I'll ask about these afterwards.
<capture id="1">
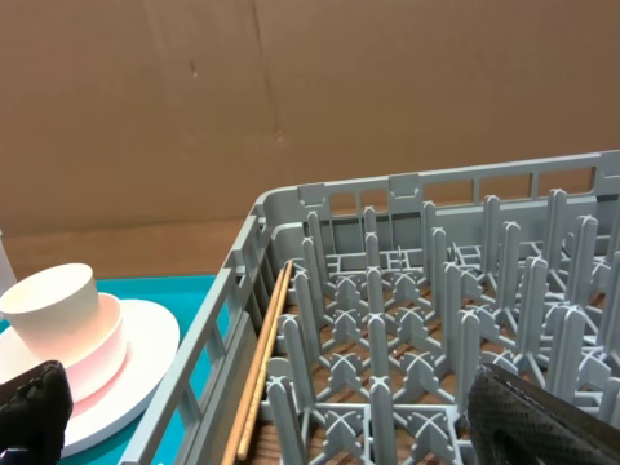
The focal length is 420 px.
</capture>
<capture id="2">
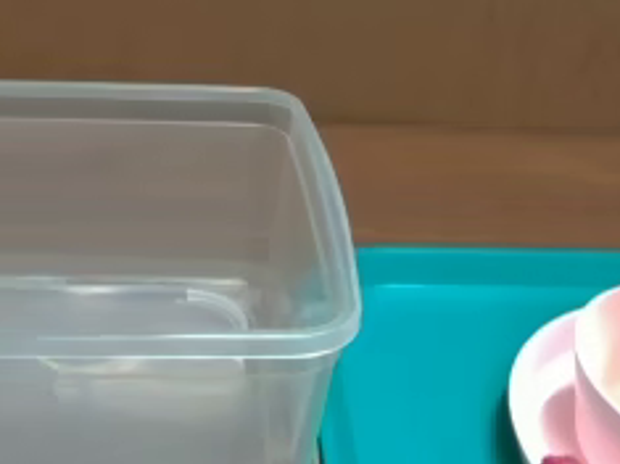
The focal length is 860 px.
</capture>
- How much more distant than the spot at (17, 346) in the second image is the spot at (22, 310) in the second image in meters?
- Approximately 0.167 m.
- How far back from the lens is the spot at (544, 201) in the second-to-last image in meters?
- Approximately 0.428 m.
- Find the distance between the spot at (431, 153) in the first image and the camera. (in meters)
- Approximately 0.585 m.
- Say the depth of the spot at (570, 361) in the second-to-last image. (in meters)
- Approximately 0.252 m.
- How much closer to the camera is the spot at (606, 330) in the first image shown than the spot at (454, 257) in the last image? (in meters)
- 0.137 m.
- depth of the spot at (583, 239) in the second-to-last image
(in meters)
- Approximately 0.340 m.
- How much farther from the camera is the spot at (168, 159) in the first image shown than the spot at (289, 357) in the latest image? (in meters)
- 0.412 m.
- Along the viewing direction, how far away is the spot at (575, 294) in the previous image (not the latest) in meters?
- Approximately 0.360 m.
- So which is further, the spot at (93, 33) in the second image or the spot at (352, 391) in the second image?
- The spot at (93, 33) in the second image.
